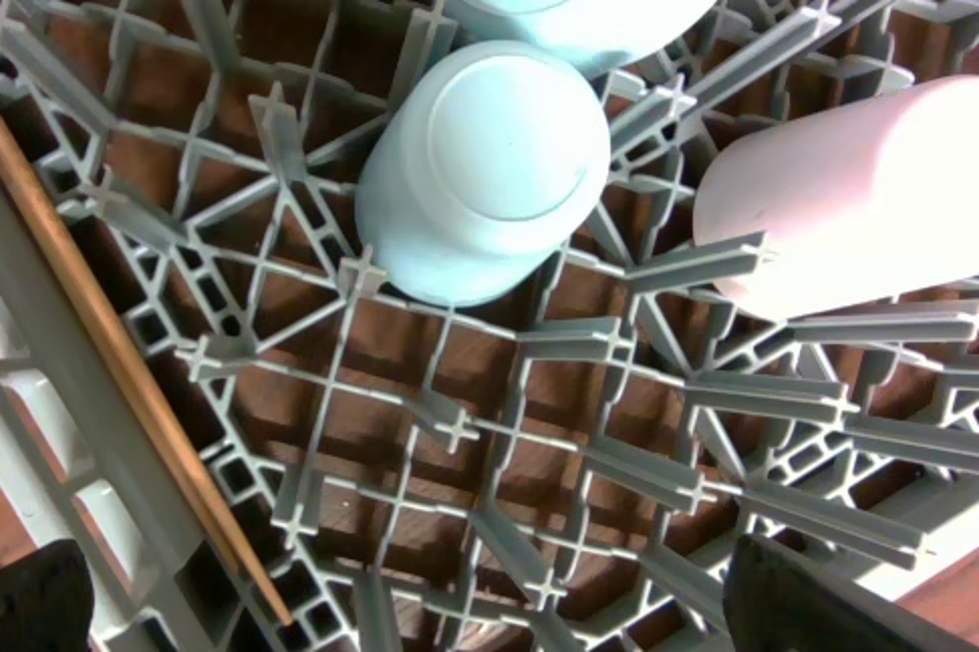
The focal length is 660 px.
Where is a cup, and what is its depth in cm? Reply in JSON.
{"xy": [883, 198], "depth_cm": 18.6}
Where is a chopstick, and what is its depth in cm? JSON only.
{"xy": [99, 316], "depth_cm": 24.0}
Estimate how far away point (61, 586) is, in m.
0.087
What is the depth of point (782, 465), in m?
0.281
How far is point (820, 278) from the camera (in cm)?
22.0
